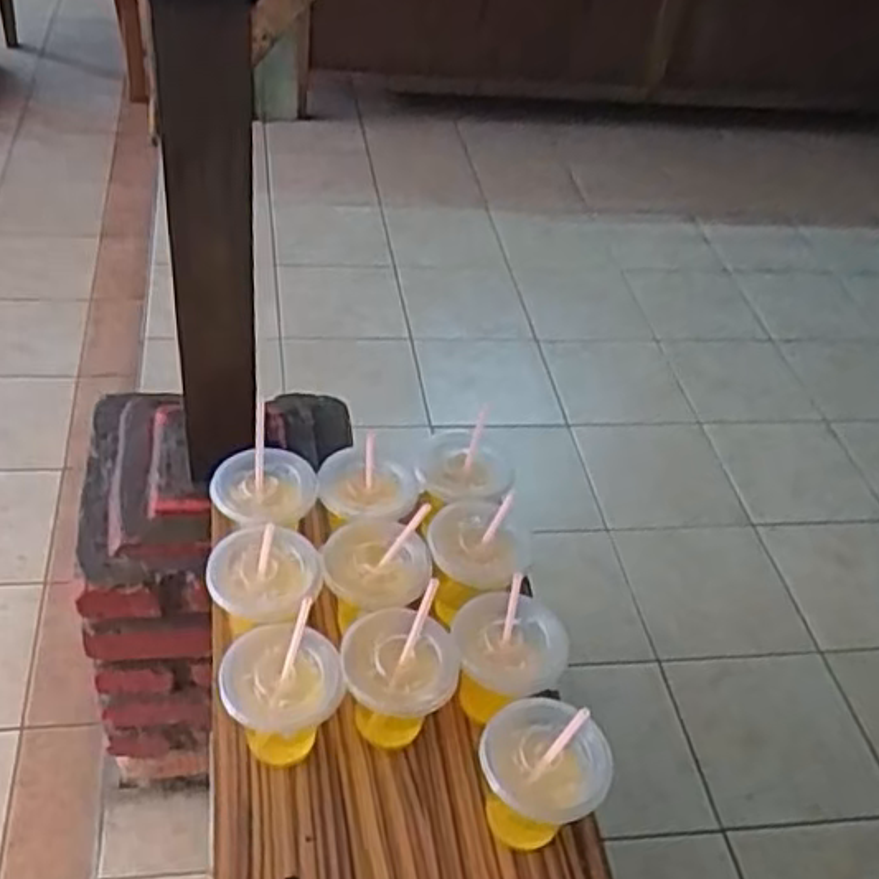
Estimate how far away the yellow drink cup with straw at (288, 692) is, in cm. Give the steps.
Endpoints: (282, 623), (282, 768)
True span ≈ 11.0 cm
Span in pixels = 768 - 623 = 145 px
Focal length ≈ 940 px
Distance from the camera = focal length * true span / span in pixels = 940 * 11.0 / 145 = 71.3 cm
